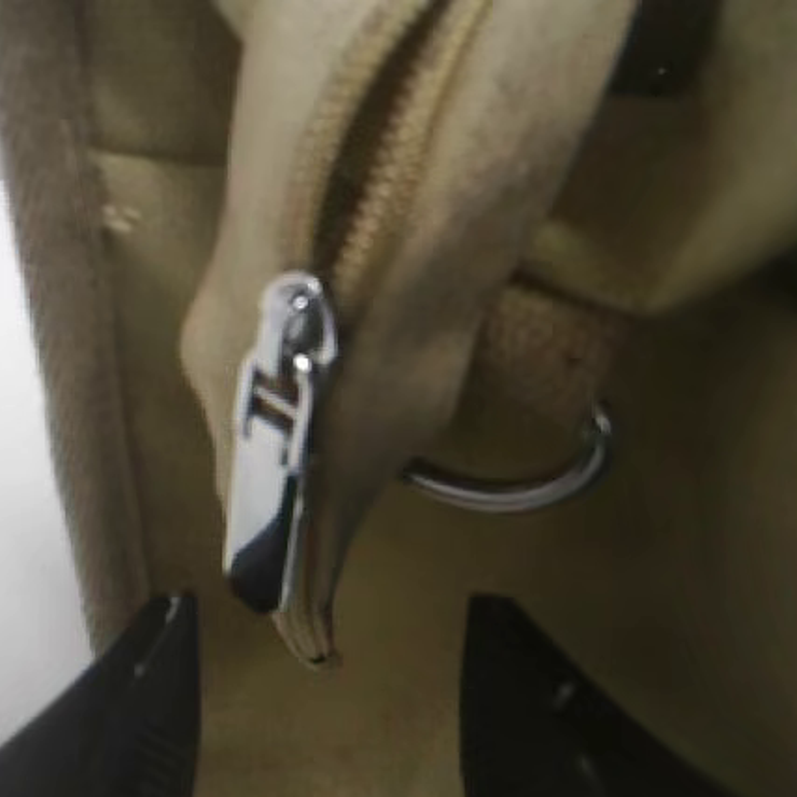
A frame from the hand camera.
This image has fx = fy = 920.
(1) How far must the end effector travel sideways and vertically to aim directly at the zipper seen at <364, 140>?
Solution: 0.2 cm right and 6.7 cm up to line up with the zipper seen at <364, 140>.
(2) Distance of the zipper seen at <364, 140> from the lens?
Solution: Roughly 7.4 cm.
